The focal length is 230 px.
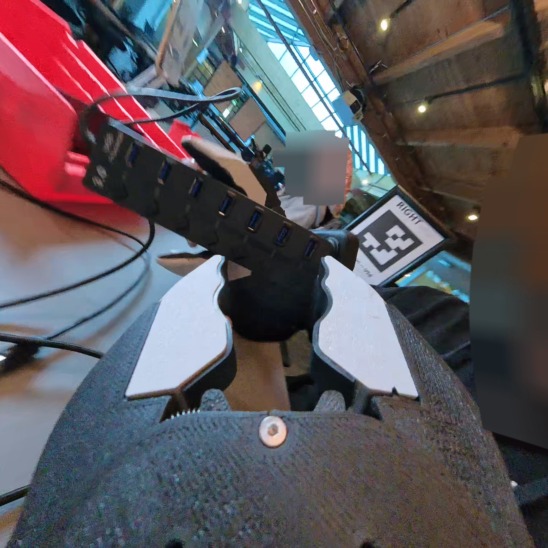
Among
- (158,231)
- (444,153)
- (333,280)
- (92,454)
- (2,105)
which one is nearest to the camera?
(92,454)

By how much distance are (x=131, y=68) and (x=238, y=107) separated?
2.920 m

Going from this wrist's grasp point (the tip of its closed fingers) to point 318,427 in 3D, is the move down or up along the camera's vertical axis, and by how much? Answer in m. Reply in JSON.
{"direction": "down", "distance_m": 0.043}

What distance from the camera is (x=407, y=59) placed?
330.9 cm

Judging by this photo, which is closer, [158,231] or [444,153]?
[158,231]

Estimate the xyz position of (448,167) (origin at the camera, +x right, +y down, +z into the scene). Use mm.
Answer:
(3380, -2057, 4460)

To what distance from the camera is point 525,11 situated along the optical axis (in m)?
1.691

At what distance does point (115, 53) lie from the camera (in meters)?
3.567

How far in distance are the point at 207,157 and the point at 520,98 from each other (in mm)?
4162

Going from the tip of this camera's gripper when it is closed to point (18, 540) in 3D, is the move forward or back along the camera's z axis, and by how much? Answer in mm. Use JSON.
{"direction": "back", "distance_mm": 105}

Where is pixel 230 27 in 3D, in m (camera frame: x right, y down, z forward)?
(-0.925, -5.244, 4.886)

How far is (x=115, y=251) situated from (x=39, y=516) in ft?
0.917

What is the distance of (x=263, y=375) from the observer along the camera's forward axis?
32.2 centimetres

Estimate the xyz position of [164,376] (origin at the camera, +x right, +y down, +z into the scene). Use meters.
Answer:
(-0.031, 0.029, 0.065)

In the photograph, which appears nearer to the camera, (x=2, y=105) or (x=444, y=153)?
(x=2, y=105)

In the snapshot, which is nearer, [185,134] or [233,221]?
[233,221]

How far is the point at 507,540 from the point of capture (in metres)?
0.040

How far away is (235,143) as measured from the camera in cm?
271.2

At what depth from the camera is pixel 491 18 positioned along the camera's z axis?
222.4 centimetres

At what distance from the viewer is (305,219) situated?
3.428 feet

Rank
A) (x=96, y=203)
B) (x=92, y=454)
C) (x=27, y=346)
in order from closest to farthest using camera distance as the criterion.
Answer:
(x=92, y=454) < (x=27, y=346) < (x=96, y=203)

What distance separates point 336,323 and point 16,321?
0.701 feet

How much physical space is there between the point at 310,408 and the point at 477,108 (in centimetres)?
455.1

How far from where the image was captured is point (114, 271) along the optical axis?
0.249 meters

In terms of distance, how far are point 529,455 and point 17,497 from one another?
14.85 inches

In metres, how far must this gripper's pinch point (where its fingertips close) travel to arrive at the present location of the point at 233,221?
0.039

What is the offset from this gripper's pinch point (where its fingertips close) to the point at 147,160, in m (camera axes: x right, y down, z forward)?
(-0.082, -0.064, 0.005)
